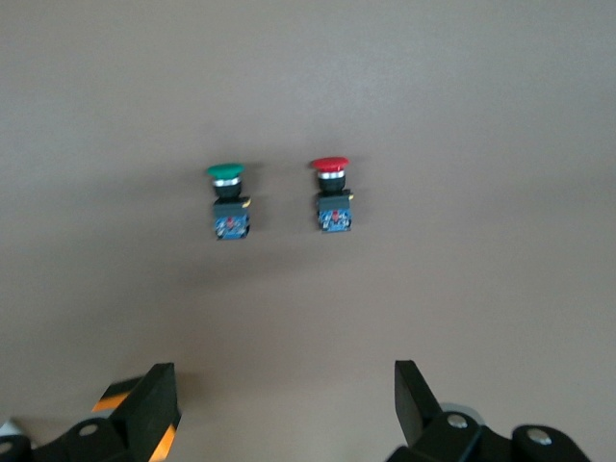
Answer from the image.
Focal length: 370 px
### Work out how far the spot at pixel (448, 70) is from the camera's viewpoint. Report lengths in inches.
15.3in

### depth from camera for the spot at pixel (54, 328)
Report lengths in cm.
45.2cm

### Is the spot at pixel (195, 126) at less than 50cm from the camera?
yes

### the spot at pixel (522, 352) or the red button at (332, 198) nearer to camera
the red button at (332, 198)

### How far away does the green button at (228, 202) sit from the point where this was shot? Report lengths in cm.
39.6cm

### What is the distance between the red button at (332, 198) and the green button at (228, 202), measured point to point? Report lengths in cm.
11.0cm

